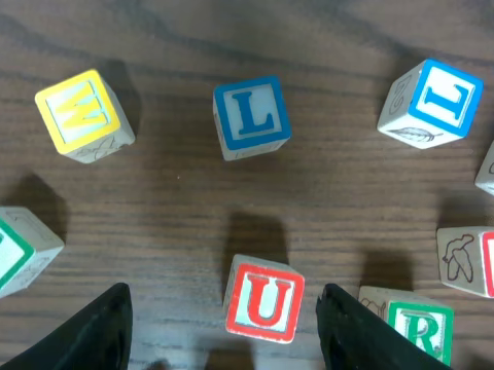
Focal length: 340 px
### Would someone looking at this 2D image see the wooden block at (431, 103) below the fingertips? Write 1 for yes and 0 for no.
0

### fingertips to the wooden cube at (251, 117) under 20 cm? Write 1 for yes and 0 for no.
1

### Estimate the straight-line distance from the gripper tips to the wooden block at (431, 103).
5 in

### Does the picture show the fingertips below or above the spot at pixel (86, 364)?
above

